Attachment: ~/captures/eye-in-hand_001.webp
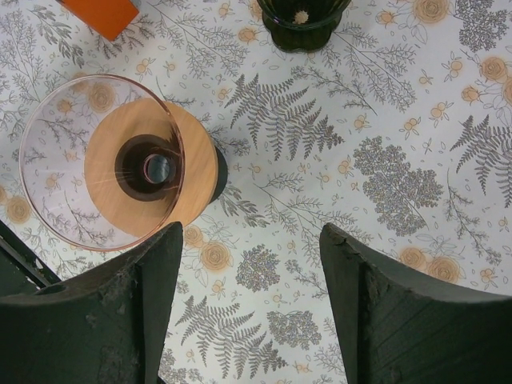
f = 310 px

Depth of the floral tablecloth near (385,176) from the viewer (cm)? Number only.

39.1

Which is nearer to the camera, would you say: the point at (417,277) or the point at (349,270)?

point at (417,277)

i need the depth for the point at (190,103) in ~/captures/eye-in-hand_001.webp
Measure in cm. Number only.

41.3

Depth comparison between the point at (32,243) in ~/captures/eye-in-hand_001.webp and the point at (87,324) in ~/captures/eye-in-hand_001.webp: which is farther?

point at (32,243) in ~/captures/eye-in-hand_001.webp

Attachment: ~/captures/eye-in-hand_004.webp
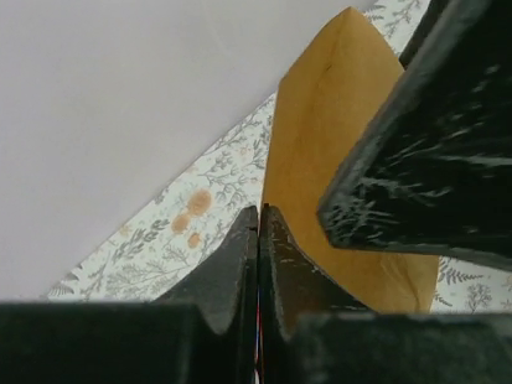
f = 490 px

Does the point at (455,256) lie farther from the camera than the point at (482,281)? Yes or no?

No.

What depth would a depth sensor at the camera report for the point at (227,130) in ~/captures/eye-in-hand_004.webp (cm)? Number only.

73.2

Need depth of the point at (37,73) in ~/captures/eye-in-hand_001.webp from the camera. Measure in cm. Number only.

43.3

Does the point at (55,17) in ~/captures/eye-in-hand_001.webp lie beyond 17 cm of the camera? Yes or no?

Yes.

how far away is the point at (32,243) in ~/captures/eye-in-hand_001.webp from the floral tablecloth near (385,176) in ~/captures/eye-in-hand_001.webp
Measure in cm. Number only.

49.1

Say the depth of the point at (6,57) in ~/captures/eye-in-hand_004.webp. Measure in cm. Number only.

51.0

